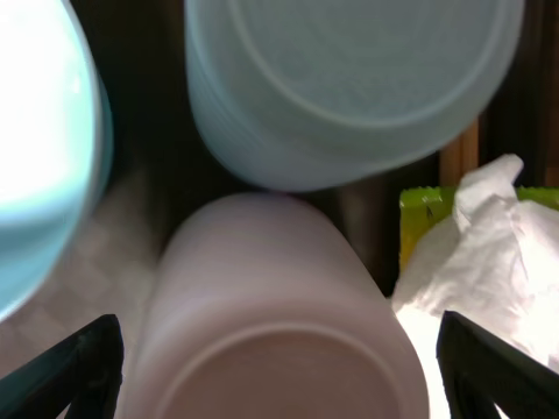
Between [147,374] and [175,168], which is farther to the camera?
[175,168]

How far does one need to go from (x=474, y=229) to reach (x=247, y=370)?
0.241 feet

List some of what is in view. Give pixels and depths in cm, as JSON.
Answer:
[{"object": "crumpled wrapper", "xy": [519, 268], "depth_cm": 10.1}, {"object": "pale blue cup", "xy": [345, 80], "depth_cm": 6.0}, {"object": "white cup", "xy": [276, 314], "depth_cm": 6.6}]

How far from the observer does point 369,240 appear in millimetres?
152

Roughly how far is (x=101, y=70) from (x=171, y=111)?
0.03 metres

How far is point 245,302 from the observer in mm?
68

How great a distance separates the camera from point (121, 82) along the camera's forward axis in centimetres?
13.6

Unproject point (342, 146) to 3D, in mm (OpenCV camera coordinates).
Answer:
(11, -11, 66)

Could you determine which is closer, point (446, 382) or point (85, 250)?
point (446, 382)

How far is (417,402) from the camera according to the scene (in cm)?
7.4

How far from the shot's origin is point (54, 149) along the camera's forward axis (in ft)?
0.44

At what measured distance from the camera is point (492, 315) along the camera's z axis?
0.10 meters

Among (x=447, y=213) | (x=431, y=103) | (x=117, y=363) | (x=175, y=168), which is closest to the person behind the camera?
(x=431, y=103)

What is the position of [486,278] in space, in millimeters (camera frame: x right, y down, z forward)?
(57, 19, 103)

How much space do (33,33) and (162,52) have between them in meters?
0.04

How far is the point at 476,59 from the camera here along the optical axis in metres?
0.06

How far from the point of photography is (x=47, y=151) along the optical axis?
13.4cm

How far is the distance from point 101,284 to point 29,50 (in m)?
0.09
